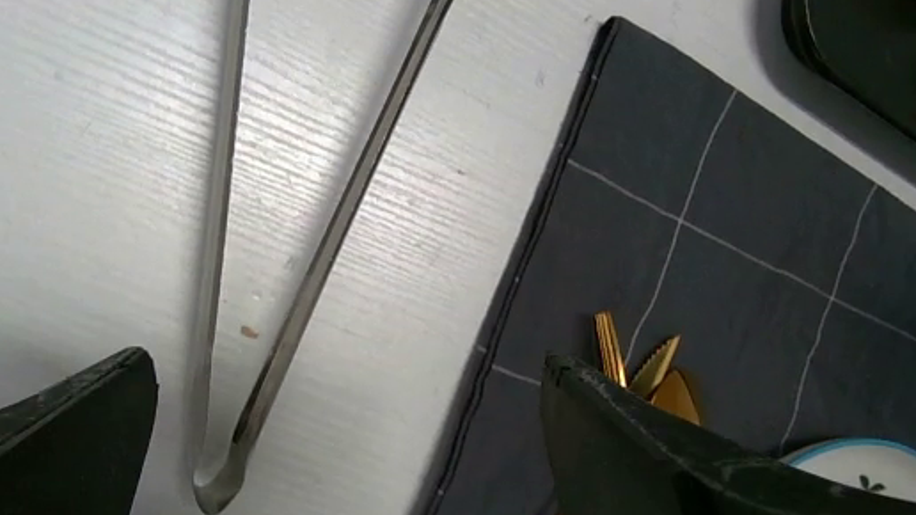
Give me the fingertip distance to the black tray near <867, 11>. 337 millimetres.
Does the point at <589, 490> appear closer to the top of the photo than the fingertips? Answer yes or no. No.
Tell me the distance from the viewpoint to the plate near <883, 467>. 335 millimetres.
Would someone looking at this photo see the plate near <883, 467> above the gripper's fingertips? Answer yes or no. No.
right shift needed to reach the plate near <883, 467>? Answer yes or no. Yes.
